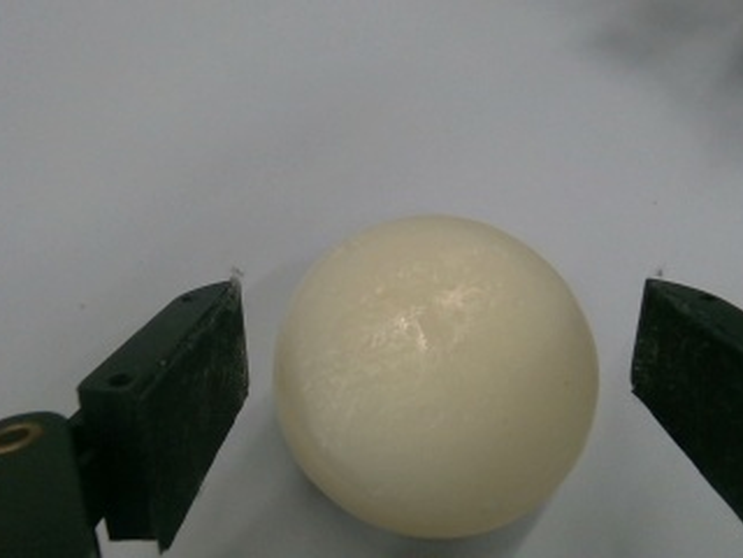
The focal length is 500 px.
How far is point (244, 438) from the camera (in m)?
0.12
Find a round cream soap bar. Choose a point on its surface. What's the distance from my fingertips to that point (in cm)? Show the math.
Where the fingertips would meet: pixel (433, 308), depth: about 11.2 cm
Round cream soap bar: pixel (437, 354), depth: about 9.4 cm
Ahead = object depth - fingertip depth = 9.4 - 11.2 = -1.8 cm
Right of the fingertips: about -0.1 cm
Down from the fingertips: about 0.8 cm
Total distance = sqrt(ahead^2 + right^2 + down^2) = sqrt((-1.8)^2 + (-0.1)^2 + 0.8^2) = 2.0 cm
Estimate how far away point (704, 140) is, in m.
0.17
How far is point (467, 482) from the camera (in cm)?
8.7
